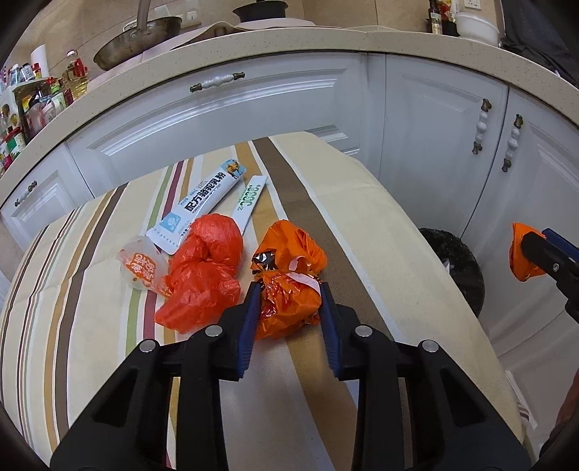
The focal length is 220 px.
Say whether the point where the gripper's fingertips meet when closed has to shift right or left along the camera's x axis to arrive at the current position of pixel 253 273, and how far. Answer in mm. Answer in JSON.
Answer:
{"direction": "left", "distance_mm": 22}

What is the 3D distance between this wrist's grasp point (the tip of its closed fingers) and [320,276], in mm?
34

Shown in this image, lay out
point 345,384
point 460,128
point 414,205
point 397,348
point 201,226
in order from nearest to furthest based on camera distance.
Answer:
point 397,348
point 345,384
point 201,226
point 460,128
point 414,205

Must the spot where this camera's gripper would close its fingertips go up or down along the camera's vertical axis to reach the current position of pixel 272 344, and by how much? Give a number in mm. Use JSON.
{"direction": "down", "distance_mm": 32}

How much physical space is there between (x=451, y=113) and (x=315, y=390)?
529mm

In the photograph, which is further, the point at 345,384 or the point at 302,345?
the point at 302,345

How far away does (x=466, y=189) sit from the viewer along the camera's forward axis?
381mm

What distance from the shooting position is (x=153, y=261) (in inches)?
5.77

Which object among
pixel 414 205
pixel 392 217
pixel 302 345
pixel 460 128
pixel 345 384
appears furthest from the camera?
pixel 414 205

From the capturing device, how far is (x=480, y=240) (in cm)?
38.1

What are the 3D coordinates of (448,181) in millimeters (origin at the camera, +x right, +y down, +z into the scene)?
(376, -126, 423)

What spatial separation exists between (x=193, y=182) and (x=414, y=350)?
307 mm

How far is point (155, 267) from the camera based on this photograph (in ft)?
0.48

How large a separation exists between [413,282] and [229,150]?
0.33 metres

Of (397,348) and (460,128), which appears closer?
(397,348)

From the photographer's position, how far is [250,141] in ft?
1.20

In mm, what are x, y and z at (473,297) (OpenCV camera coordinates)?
(394, 136, 347)

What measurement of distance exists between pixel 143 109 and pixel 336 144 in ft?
1.72

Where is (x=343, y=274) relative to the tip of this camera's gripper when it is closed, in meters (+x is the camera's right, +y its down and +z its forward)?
(0.038, -0.006, 0.024)

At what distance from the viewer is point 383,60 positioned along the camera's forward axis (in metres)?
0.42

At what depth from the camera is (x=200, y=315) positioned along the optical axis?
0.11 meters

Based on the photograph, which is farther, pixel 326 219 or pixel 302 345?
pixel 326 219

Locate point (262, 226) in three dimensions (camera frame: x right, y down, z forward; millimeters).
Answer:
(-26, -7, 200)

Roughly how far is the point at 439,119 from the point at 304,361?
1.739 ft

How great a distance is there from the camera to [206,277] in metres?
0.12

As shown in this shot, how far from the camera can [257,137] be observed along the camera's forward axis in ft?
1.66

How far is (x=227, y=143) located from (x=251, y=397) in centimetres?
50.6
